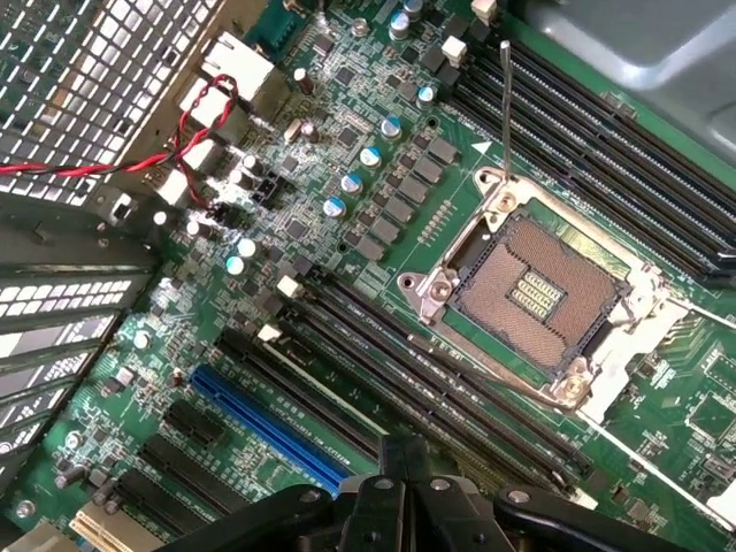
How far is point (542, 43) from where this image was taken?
0.189 m

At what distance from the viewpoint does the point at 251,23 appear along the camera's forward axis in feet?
0.595

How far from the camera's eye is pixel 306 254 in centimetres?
20.0

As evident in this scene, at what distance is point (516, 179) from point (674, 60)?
0.220 ft

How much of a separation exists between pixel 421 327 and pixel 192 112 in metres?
0.127

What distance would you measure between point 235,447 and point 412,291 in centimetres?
10.7

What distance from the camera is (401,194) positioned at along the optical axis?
0.195 metres

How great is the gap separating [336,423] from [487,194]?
115 mm

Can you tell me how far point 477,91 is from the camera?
18.8 centimetres

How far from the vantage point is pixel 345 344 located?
0.640ft

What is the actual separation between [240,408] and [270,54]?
0.500ft

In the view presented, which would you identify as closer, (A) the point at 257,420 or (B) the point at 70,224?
(B) the point at 70,224

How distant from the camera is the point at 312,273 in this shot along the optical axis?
0.611 ft

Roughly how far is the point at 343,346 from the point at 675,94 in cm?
16.6

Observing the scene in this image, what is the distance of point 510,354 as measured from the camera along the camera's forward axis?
19.5cm

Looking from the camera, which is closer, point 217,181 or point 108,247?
point 108,247

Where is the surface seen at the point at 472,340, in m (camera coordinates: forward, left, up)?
(0.195, -0.045, -0.026)

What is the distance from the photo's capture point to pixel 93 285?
169 mm

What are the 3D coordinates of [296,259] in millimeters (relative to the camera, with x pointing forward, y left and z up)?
(200, 31, 10)

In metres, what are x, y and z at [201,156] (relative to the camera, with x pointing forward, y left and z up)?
(0.185, 0.068, 0.051)
